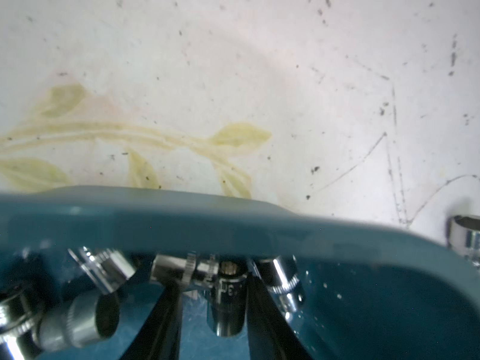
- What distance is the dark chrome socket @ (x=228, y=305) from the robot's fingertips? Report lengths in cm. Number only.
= 1.6
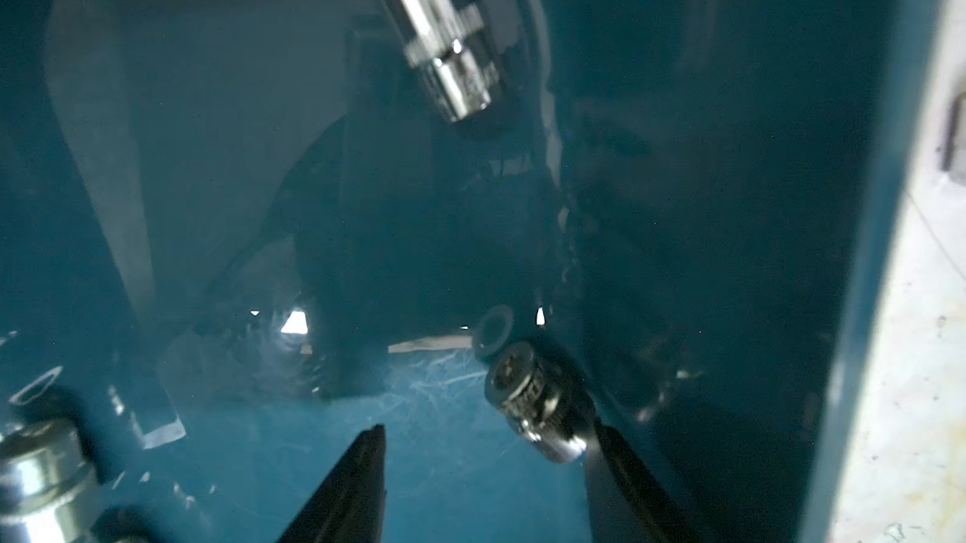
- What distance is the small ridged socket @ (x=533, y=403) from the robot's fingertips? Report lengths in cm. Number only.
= 1.7
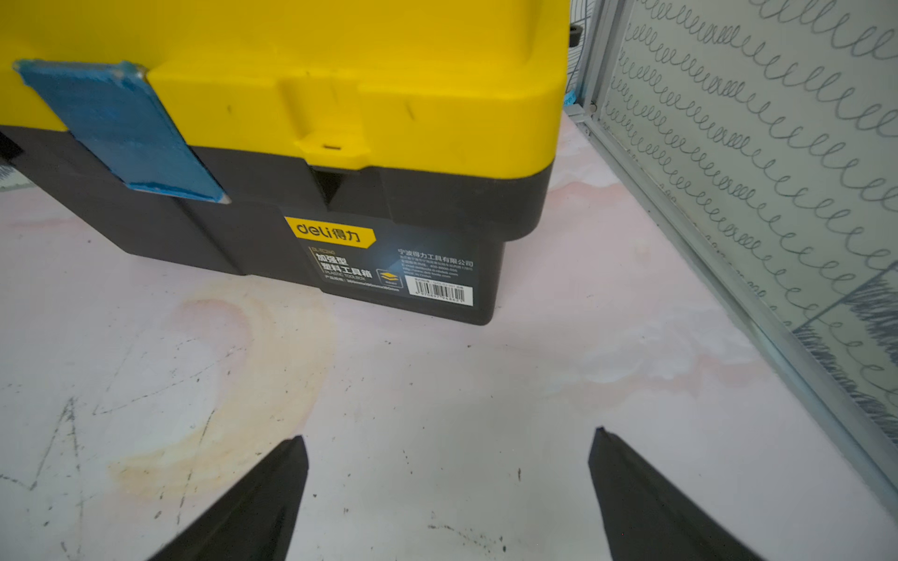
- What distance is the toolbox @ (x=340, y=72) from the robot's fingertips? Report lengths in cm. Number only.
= 11.8
